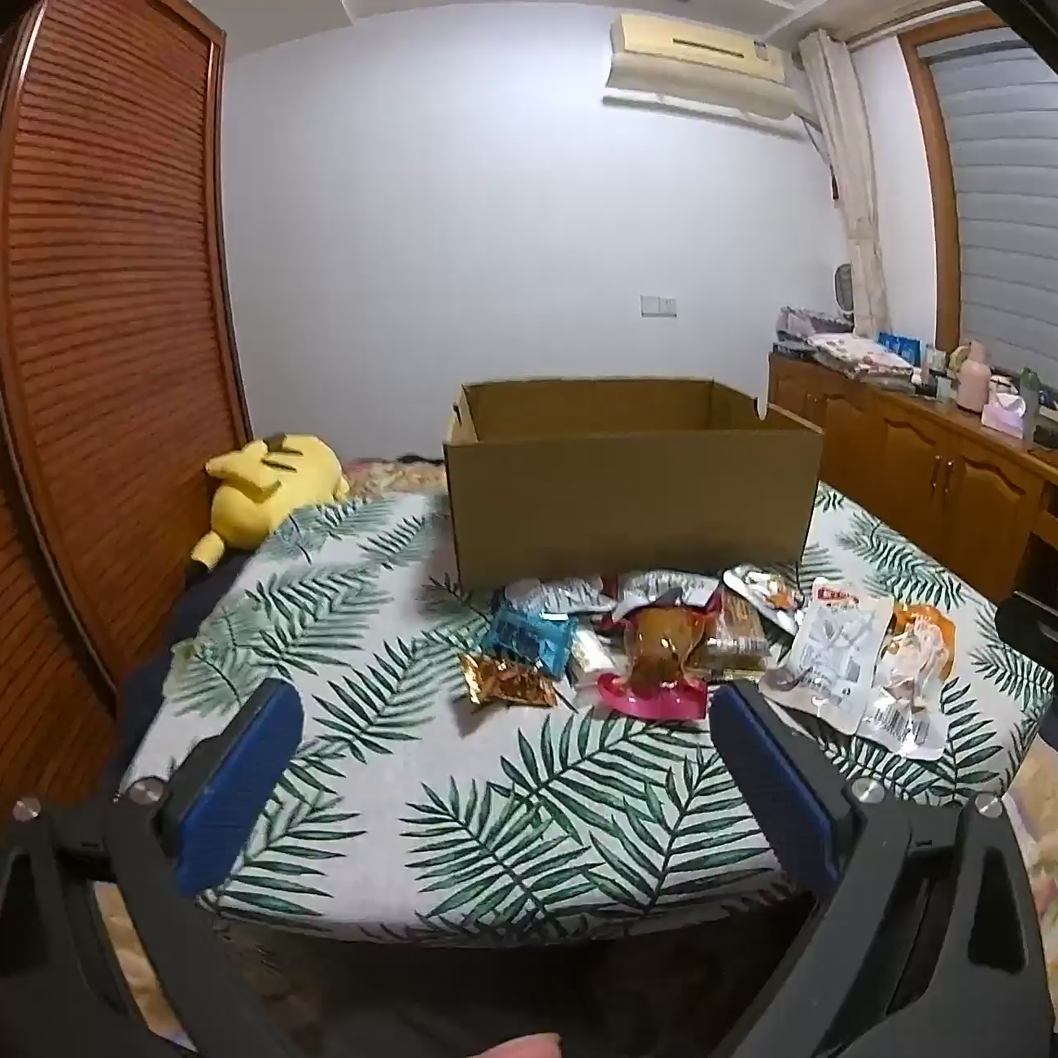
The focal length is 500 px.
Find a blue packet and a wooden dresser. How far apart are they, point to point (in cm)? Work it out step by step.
Blue packet: pixel (536, 640), depth ≈ 31.5 cm
Wooden dresser: pixel (902, 442), depth ≈ 128.2 cm
Difference across the image ≈ 138.1 cm
Depth difference = 128.2 - 31.5 = 96.7 cm
Total distance = √(difference across the image² + depth difference²) = √(138.1² + 96.7²) = 168.6 cm
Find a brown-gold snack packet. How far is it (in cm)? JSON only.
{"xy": [491, 677], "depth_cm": 28.5}
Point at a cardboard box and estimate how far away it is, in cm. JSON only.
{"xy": [568, 475], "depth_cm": 35.7}
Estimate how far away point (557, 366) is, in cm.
210.4
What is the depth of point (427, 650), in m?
0.339
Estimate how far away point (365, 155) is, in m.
1.581
